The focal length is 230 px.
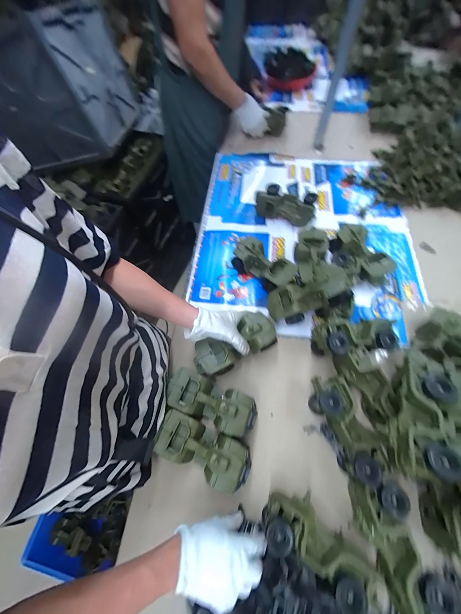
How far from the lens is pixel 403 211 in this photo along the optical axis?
73.9 centimetres

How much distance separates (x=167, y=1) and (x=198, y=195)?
57.9cm

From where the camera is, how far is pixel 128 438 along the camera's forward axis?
30.3cm

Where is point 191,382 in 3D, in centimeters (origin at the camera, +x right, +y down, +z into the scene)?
(-8.3, 16.2, 47.2)

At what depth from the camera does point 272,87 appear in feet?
3.445

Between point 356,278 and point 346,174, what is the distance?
47.9 cm

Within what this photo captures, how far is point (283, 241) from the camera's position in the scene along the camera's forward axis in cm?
69.1

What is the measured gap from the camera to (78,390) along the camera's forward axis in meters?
0.208

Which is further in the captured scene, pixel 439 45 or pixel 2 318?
pixel 439 45

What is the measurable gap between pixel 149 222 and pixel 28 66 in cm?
51.7

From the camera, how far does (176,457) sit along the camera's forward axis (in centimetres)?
40.8

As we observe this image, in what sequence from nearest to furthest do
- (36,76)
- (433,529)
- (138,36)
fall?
1. (433,529)
2. (36,76)
3. (138,36)

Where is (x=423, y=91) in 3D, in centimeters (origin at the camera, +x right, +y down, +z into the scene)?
(76.6, -85.4, 93.5)

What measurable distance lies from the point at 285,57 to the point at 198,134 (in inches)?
20.69

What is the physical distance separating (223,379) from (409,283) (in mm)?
556

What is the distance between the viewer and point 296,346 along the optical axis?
54.3 cm

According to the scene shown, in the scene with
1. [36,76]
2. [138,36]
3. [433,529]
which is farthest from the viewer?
[138,36]

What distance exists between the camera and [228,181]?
31.87 inches

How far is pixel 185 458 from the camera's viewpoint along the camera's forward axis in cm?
41.6

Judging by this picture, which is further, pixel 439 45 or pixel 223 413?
pixel 439 45

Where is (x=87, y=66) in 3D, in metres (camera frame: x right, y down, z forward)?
(-0.457, -0.765, 0.735)

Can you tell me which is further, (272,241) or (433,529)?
(272,241)

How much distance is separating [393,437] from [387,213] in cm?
66.3
